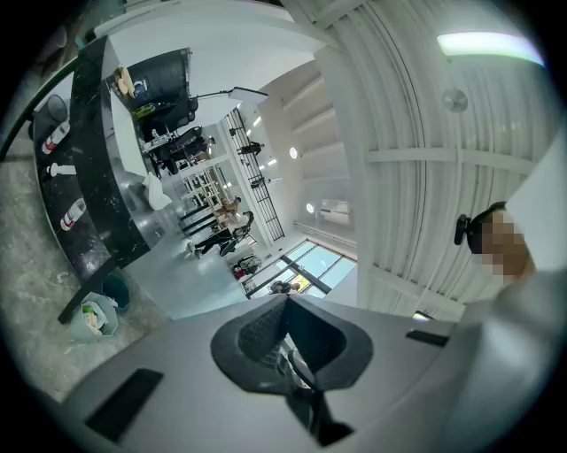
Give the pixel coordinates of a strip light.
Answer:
(487, 44)

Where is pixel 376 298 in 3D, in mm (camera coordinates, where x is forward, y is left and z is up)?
(2450, -2017, -1598)

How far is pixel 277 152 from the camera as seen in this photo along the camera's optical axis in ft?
21.538

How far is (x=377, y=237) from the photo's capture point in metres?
1.981

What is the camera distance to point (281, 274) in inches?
239.25

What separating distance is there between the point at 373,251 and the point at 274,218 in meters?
5.878

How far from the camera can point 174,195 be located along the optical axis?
295.2 centimetres

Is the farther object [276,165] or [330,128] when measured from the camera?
[276,165]

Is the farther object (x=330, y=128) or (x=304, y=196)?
(x=304, y=196)

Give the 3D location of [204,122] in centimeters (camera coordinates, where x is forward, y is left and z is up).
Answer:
(317.3, 254.8, 329.3)

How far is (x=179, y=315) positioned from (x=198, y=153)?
3979 millimetres

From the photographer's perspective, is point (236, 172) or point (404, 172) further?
point (236, 172)

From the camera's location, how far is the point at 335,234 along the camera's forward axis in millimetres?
6321

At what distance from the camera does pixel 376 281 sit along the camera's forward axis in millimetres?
2260

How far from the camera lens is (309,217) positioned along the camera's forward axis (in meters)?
7.762

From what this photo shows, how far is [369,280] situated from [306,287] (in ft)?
10.616

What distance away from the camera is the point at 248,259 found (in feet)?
21.106

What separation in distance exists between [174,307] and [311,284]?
494.4 centimetres
